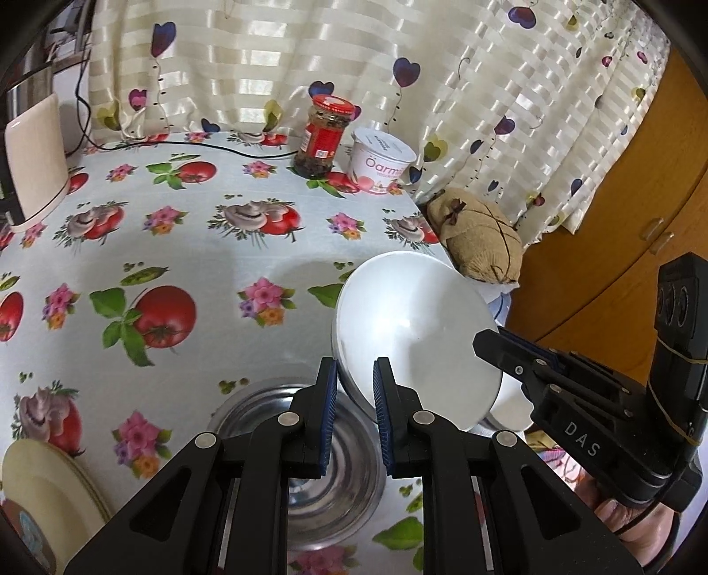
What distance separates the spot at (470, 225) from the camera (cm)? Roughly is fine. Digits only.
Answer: 58
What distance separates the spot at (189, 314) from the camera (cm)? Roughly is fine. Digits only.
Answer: 22
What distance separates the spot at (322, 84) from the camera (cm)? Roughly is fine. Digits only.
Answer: 36
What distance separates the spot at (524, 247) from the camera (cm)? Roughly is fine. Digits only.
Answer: 78
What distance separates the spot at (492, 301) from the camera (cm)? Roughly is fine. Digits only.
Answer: 67
